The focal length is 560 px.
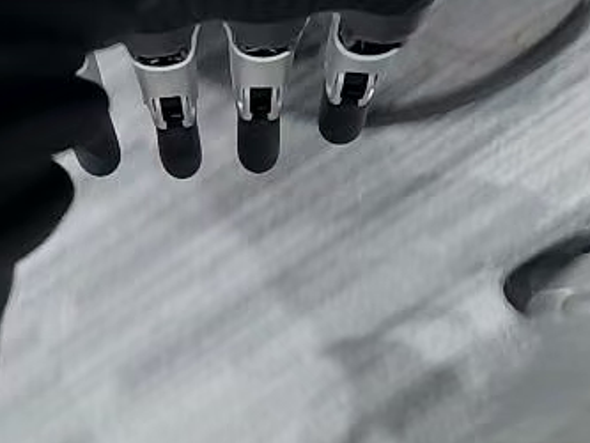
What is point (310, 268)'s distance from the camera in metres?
0.636

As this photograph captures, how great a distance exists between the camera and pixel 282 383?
0.634 meters

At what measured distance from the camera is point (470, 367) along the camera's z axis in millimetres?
631

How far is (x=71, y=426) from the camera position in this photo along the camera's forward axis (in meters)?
0.638

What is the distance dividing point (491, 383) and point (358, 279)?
0.171 m

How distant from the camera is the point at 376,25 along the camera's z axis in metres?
0.115

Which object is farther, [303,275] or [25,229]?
[303,275]

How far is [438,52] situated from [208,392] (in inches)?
18.12

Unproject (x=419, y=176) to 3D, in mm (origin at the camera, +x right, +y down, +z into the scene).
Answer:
(134, -50, 638)

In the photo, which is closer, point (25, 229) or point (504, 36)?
point (25, 229)

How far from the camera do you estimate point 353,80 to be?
0.157 metres

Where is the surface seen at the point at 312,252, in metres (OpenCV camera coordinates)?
(0.019, 0.034, 0.636)

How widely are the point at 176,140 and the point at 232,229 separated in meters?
0.461

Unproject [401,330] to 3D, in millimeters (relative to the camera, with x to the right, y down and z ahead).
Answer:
(112, 117, 633)

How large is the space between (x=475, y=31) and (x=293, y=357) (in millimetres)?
413

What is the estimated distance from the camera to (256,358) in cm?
63.5

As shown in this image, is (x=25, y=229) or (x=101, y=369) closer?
(x=25, y=229)

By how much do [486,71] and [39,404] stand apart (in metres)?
0.635

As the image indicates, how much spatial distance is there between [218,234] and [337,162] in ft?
0.518

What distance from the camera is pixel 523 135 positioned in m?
0.639

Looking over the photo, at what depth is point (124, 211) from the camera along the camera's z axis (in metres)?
0.642
